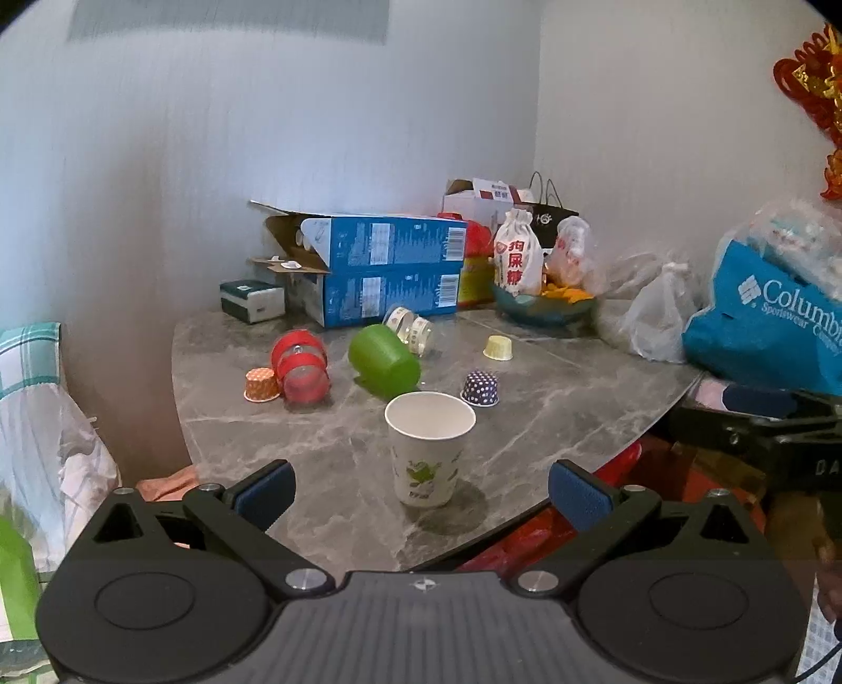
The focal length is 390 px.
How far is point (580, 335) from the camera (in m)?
0.773
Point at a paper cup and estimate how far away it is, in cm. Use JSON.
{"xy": [429, 448], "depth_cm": 27.6}
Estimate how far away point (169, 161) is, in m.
0.590
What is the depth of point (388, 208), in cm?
94.9
